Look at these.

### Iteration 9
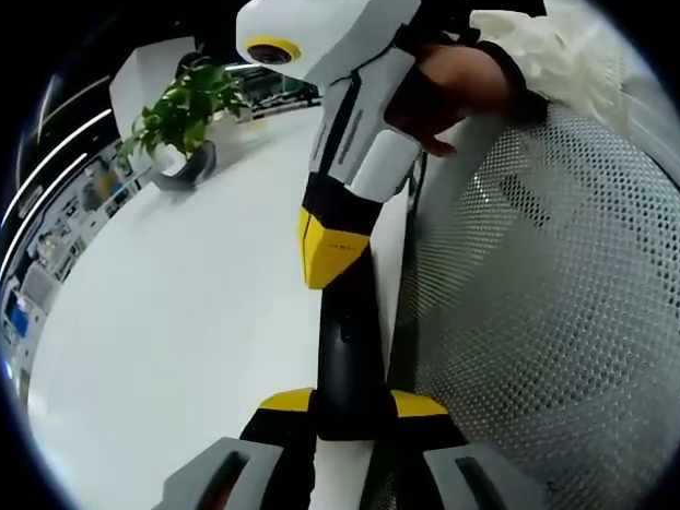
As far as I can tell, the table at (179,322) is 7 in from the camera.
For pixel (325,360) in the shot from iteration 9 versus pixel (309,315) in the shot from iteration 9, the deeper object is pixel (309,315) in the shot from iteration 9.
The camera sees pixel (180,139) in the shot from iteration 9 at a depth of 17 in.

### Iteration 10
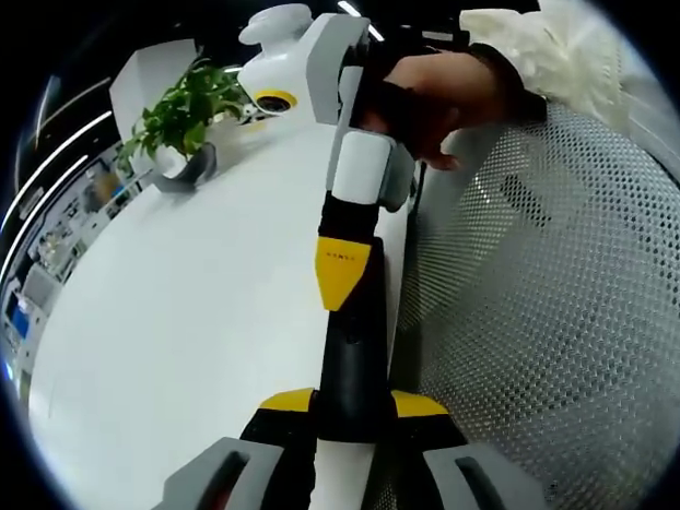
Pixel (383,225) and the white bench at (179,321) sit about 9 in from each other.
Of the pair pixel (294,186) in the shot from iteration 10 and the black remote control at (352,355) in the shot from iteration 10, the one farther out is pixel (294,186) in the shot from iteration 10.
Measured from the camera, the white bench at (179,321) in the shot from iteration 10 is 7 in away.

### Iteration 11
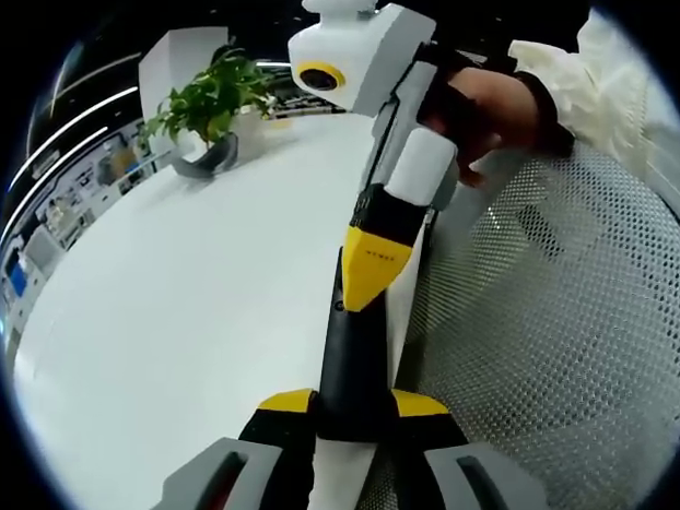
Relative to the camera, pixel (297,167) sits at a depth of 16 in.
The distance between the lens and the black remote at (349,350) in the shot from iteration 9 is 4 in.
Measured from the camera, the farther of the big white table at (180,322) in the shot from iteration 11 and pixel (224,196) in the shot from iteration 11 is pixel (224,196) in the shot from iteration 11.

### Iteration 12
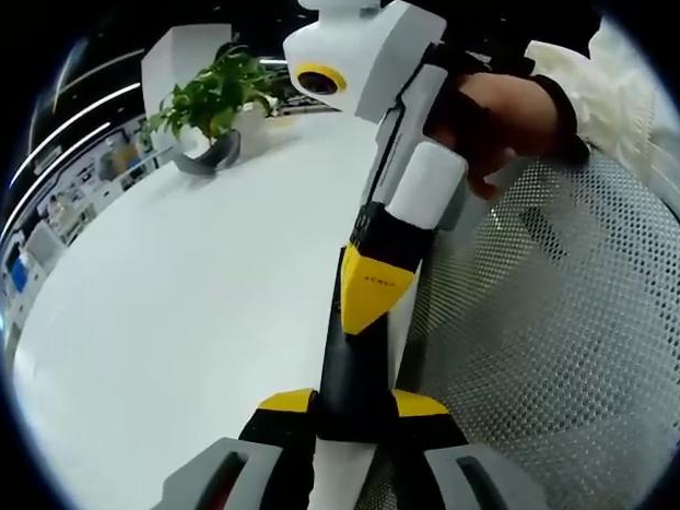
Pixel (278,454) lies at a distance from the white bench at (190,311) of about 6 in.
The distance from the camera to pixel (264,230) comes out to 10 in.

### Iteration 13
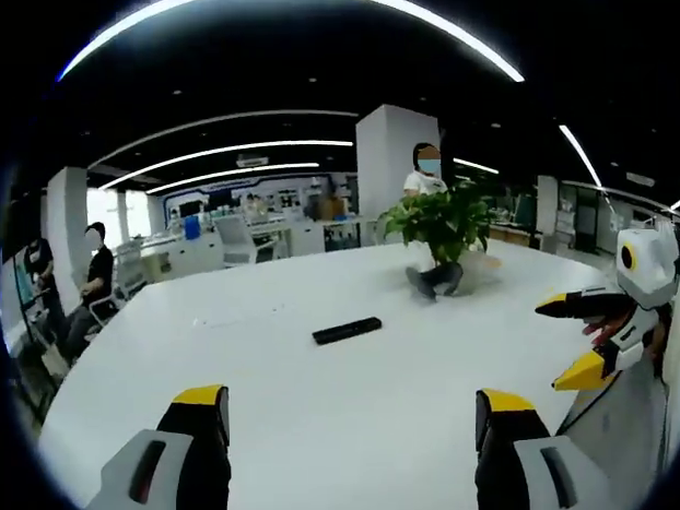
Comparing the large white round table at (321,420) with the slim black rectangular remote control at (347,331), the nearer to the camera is the large white round table.
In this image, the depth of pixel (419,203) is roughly 27 in.
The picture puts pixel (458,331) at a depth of 16 in.
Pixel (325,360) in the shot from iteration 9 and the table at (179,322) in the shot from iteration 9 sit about 6 in from each other.
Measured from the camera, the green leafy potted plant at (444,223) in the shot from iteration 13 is 24 in away.
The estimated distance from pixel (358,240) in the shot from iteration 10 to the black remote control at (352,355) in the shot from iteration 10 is 2 in.
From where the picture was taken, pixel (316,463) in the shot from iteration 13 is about 7 in away.
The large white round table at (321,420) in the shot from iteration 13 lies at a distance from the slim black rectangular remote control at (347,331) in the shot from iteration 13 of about 8 in.
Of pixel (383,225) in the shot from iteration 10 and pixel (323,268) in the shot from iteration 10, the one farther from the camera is pixel (383,225) in the shot from iteration 10.
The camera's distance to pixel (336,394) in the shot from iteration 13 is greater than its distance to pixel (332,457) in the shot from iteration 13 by 4 in.
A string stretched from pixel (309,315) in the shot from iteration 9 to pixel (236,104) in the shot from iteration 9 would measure 26 in.
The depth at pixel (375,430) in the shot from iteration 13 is 9 in.
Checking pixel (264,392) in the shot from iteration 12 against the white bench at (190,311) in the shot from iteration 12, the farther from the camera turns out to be the white bench at (190,311) in the shot from iteration 12.
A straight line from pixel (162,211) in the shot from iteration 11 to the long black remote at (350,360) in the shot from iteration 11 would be 19 in long.
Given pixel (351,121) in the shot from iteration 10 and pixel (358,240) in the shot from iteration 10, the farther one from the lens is pixel (358,240) in the shot from iteration 10.
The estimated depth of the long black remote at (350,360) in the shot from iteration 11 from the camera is 4 in.
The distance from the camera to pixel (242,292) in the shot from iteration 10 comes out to 7 in.
